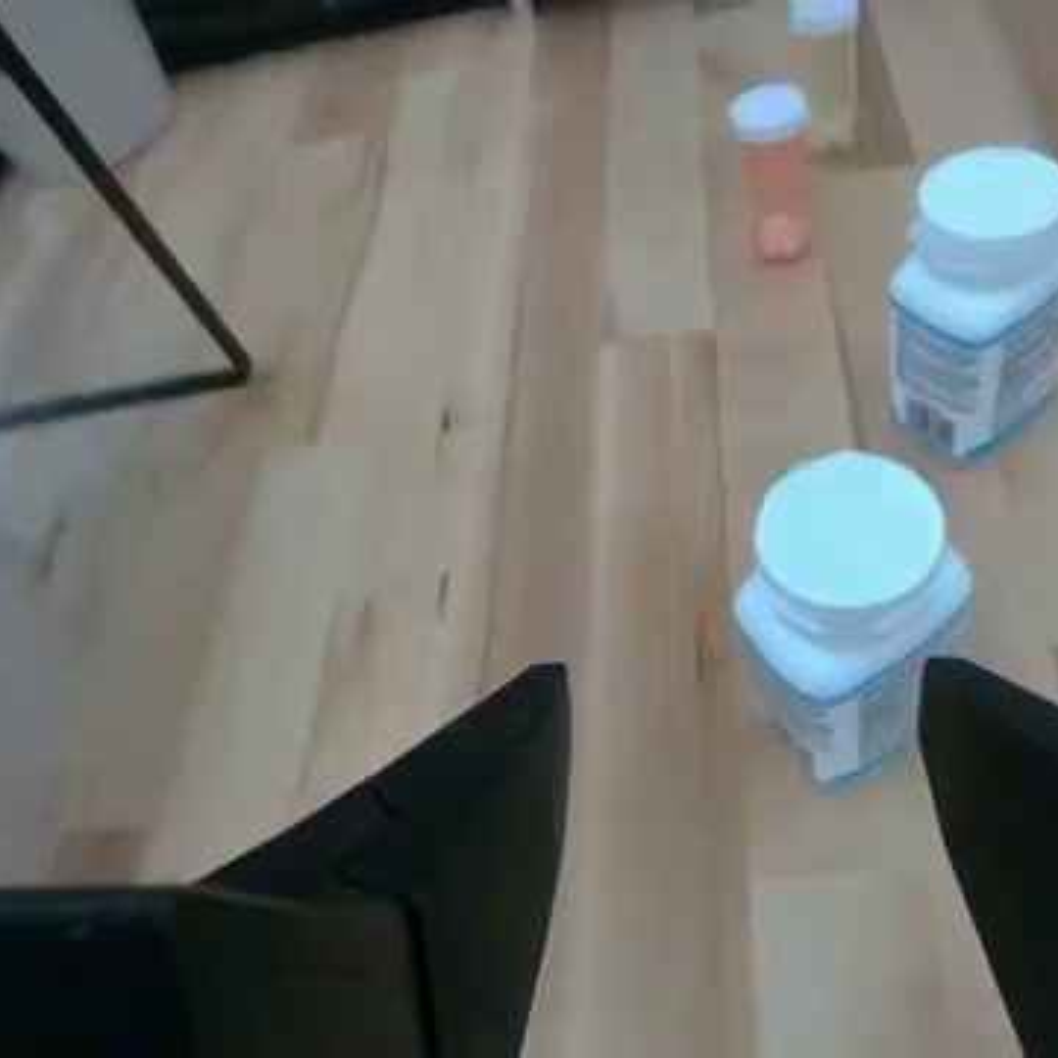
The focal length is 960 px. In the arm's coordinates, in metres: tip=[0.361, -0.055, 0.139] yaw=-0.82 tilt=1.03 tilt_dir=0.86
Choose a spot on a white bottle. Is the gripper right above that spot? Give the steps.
White bottle: pixel (847, 612)
Spot straight below the gripper: (810, 1004)
Gap right in the picture ≈ 0.017 m
Gap up in the picture ≈ 0.054 m
Picture right, in the arm's axes = (cos(yaw), sin(yaw)) = (cos(-0.82), sin(-0.82)) = (0.682, -0.731)
Picture up, in the arm's axes = (-sin(yaw), cos(yaw)) = (0.731, 0.682)
Move = gap right · picture right + gap up · picture up = 0.017 · (0.682, -0.731) + 0.054 · (0.731, 0.682) = (0.051, 0.024) m
Goal = tip + move = (0.361, -0.055) + (0.051, 0.024) = (0.412, -0.031) m
Length of the move = √(0.051² + 0.024²) = 0.056 m
Lined up (within 0.02 m)? 0.056 ≥ 0.02, so no
